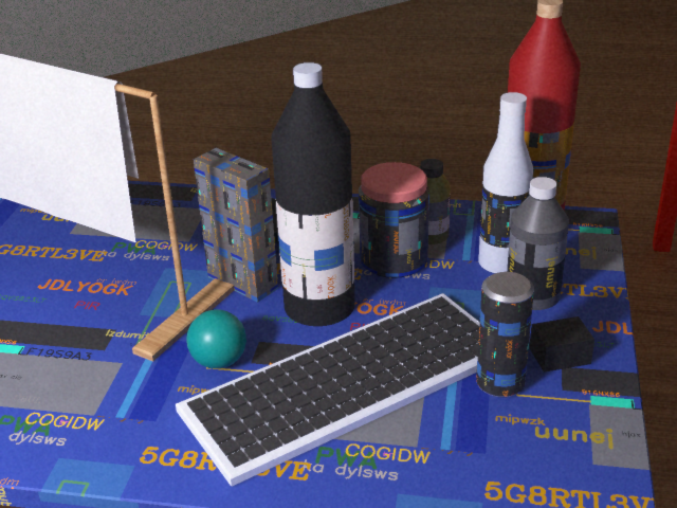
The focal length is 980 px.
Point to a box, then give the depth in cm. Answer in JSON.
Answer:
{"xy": [237, 222], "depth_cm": 116.9}

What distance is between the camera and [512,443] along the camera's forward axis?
0.999 meters

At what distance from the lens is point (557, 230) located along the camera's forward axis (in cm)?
113.0

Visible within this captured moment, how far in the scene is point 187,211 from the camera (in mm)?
1410

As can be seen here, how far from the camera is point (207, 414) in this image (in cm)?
102.6

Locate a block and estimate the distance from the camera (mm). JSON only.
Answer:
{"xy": [561, 344], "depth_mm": 1074}

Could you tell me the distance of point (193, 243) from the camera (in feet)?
4.383

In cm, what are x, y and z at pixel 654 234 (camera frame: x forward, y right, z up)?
(272.6, 87.9, 5.4)

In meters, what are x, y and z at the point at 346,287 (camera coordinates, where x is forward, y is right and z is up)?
(1.162, 0.009, -0.040)

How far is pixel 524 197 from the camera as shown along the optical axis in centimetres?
119.7

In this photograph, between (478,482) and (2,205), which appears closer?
(478,482)

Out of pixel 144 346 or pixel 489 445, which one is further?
pixel 144 346

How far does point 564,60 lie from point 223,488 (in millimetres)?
652

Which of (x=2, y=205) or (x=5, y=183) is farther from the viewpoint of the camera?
(x=2, y=205)

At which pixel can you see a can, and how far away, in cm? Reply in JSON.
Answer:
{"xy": [504, 333], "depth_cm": 100.6}

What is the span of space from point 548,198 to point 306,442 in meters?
0.397

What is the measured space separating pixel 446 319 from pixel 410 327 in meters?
0.045

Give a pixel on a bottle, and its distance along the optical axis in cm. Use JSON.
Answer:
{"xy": [314, 203], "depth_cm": 108.0}

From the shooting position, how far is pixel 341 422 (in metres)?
1.013

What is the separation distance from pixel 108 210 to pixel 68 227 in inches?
10.58

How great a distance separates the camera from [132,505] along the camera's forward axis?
0.955m
